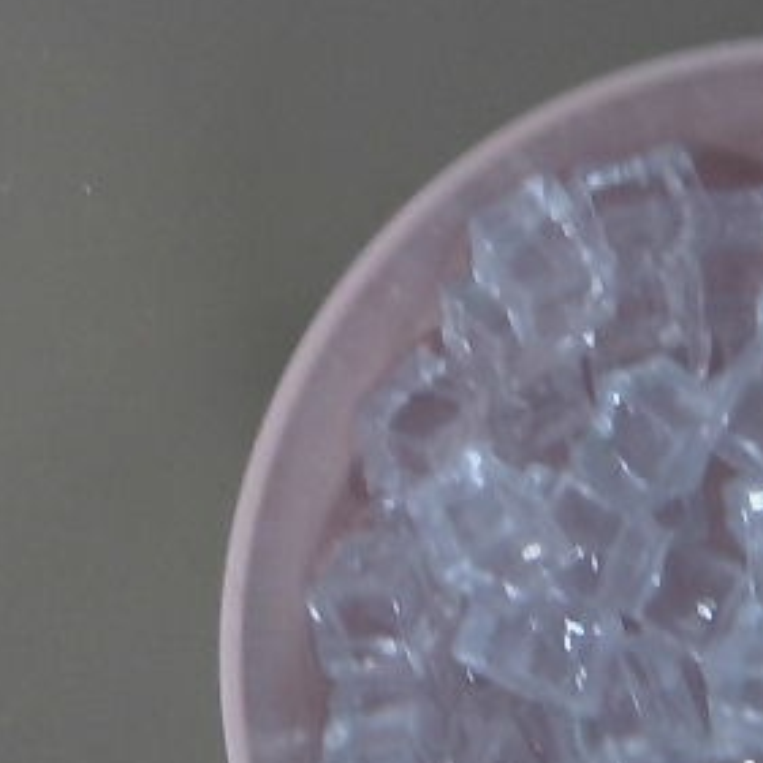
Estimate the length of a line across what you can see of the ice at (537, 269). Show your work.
True size ≈ 2.4 cm
Edge pixels: (496, 298), (599, 228)
Size in pixels = √((599 − 496)² + (298 − 228)²) = 125 px
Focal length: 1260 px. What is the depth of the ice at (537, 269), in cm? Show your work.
Distance = focal length × true size ÷ size in pixels = 1260 × 2.4 ÷ 125 = 24.2 cm
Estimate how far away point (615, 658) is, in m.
0.249
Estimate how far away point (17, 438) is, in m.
0.298
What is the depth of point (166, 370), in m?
0.301
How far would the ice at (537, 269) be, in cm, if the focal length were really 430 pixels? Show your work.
Distance = focal length × true size ÷ size in pixels = 430 × 2.4 ÷ 125 = 8.3 cm
